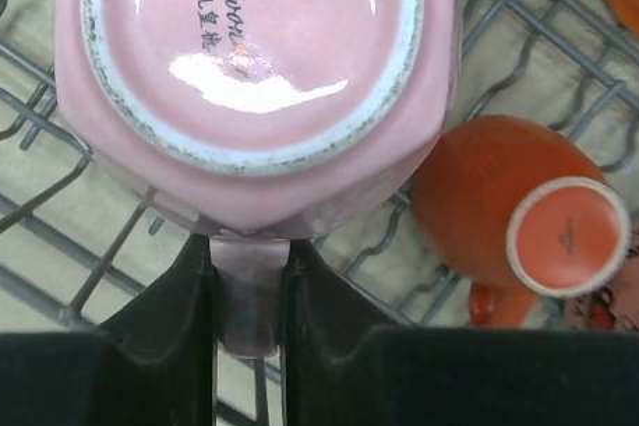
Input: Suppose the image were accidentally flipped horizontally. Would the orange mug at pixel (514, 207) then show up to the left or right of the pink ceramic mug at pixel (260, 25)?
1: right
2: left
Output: 2
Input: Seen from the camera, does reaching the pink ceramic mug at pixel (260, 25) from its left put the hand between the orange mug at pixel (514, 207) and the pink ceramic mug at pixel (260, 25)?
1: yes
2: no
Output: 2
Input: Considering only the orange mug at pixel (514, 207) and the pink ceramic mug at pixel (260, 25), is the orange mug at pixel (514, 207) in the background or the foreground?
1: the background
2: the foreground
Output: 1
